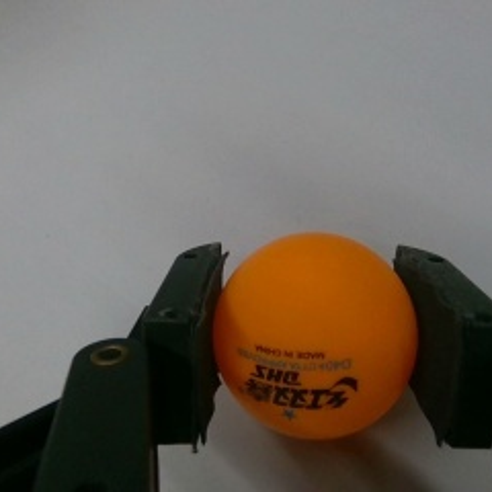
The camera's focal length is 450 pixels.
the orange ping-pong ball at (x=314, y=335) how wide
3.2 cm
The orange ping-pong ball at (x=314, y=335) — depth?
6.2 cm
